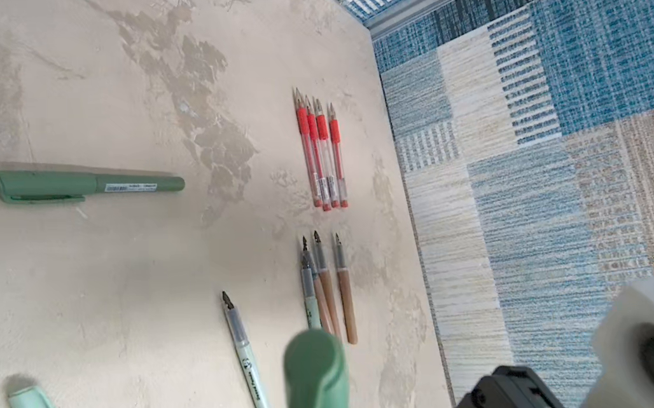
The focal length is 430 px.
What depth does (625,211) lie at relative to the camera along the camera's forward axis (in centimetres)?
73.5

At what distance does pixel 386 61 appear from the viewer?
0.91 m

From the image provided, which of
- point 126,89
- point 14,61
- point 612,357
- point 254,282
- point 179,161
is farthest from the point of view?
point 254,282

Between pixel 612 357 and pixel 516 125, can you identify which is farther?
pixel 516 125

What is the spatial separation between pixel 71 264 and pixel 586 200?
0.76m

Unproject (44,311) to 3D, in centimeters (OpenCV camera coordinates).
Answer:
(-15.7, 5.6, 21.1)

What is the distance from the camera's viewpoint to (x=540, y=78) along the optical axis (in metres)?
0.79

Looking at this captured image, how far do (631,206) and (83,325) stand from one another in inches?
30.33

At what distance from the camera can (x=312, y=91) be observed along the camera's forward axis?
57.9 cm

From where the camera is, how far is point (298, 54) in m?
0.57

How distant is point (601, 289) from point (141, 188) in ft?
2.38

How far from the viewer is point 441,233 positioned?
0.85 m

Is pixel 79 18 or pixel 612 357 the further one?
pixel 79 18

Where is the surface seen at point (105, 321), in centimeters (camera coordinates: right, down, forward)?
(-13.8, 6.8, 24.2)

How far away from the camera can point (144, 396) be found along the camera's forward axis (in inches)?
9.98

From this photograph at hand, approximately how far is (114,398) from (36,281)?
0.267 ft

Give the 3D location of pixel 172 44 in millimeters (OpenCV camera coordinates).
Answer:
(-136, -129, 357)

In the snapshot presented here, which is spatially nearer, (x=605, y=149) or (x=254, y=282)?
(x=254, y=282)

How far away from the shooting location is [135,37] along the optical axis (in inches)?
12.57

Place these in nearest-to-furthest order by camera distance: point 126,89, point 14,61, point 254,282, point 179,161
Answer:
point 14,61 < point 126,89 < point 179,161 < point 254,282

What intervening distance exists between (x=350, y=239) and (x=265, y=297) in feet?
0.70

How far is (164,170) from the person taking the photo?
0.31m
